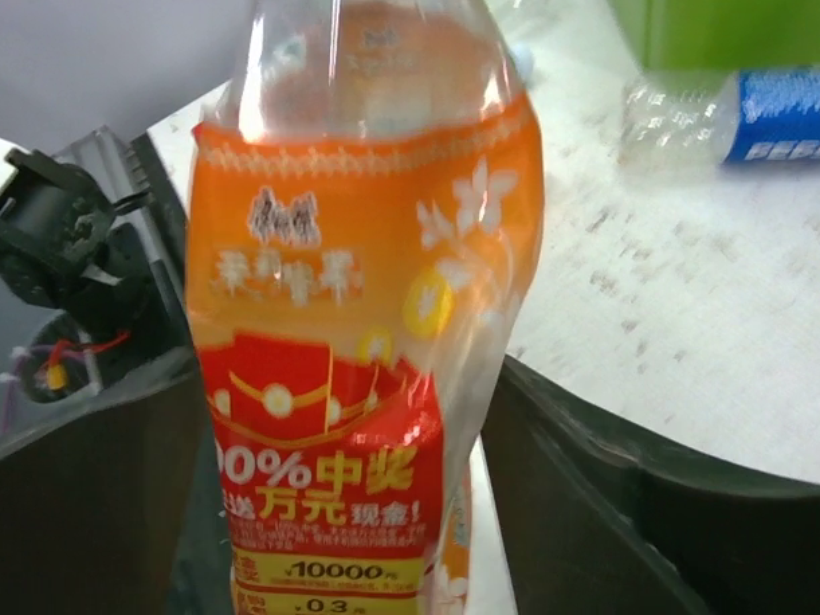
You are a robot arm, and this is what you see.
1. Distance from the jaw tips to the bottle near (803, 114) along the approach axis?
around 22.5 cm
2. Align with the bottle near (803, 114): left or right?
right
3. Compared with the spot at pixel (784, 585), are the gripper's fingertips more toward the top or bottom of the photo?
top
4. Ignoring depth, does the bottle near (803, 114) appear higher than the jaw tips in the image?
yes
